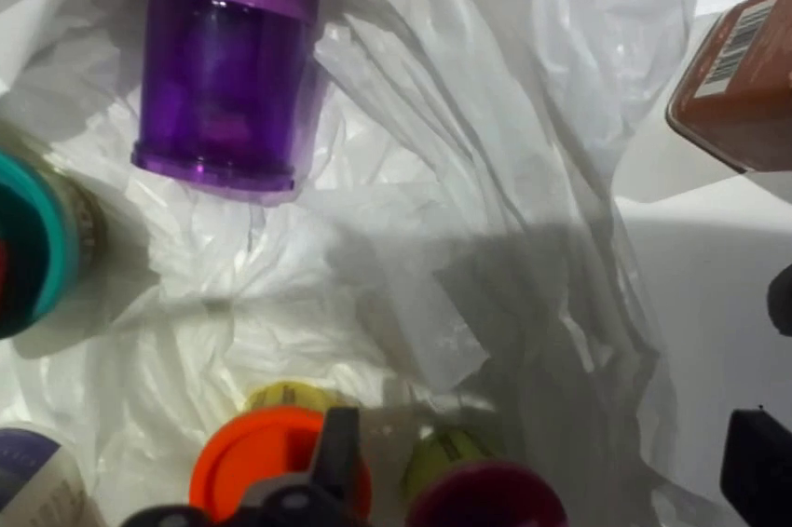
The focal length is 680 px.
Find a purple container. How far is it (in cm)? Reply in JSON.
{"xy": [222, 97], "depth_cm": 18.2}
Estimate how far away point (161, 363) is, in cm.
22.6
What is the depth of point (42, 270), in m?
0.170
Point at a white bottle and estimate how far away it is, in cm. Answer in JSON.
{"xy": [3, 502], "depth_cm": 18.9}
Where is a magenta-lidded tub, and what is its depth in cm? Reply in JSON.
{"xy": [501, 520], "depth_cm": 20.8}
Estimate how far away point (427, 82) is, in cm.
19.1
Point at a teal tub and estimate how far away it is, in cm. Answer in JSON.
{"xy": [55, 237], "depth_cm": 17.0}
